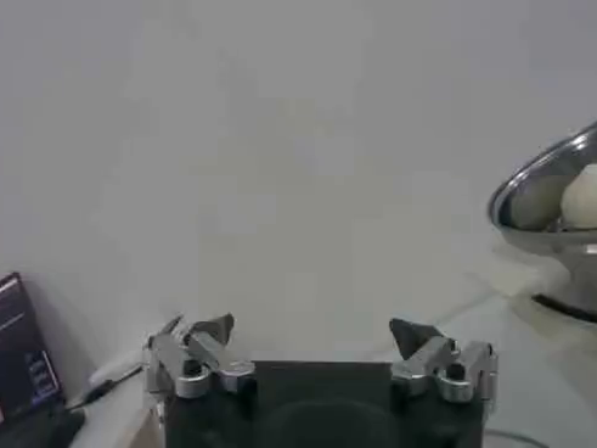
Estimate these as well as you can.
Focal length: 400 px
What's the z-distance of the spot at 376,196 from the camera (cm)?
Approx. 65.6 cm.

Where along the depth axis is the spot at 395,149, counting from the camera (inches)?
Approx. 25.1 in.

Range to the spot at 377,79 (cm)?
Approx. 61.8 cm.

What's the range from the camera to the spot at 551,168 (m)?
Approx. 0.440 m.

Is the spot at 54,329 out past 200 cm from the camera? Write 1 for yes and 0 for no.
0

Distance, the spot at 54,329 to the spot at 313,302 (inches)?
Approx. 19.4 in.

